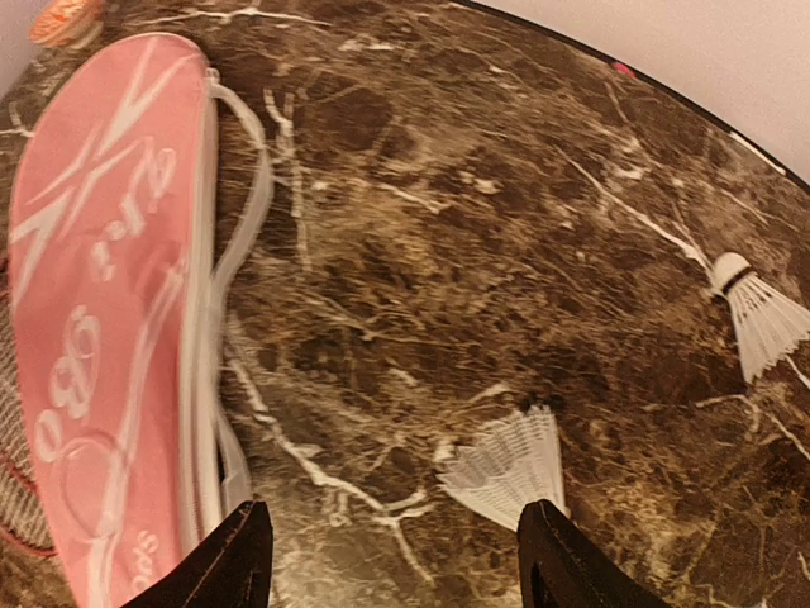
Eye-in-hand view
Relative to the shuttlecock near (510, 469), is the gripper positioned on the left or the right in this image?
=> left
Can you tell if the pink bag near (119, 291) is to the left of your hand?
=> yes
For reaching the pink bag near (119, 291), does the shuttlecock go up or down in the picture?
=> up
